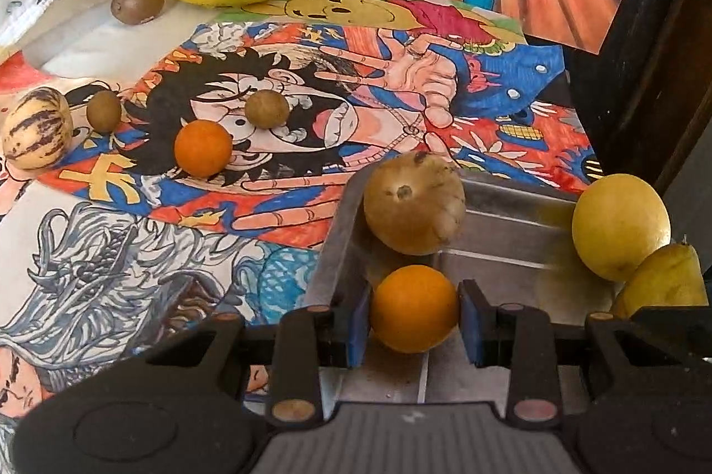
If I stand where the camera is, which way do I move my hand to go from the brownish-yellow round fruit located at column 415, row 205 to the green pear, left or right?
right
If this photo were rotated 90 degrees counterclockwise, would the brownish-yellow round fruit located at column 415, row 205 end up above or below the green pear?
below
